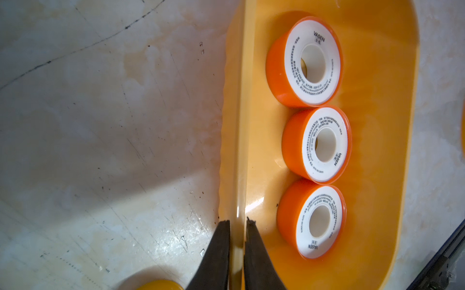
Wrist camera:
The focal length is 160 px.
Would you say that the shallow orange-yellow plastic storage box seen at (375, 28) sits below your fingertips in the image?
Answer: no
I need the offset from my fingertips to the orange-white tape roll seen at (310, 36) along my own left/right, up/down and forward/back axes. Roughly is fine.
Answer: right by 3 in; up by 4 in; forward by 4 in
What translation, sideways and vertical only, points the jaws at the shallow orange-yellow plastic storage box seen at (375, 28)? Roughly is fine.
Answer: right by 5 in; up by 4 in
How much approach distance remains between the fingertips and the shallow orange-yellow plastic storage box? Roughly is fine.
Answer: 4 in
